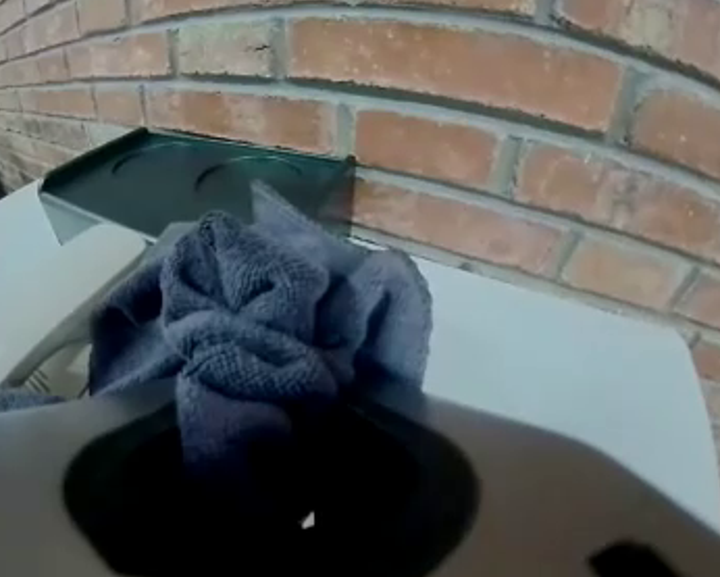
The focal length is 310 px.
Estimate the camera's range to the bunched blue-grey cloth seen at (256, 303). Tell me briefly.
Roughly 8.2 cm.
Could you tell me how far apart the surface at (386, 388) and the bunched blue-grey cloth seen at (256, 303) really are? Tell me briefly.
Around 4.5 cm.
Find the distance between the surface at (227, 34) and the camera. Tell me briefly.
18.6 cm from the camera.
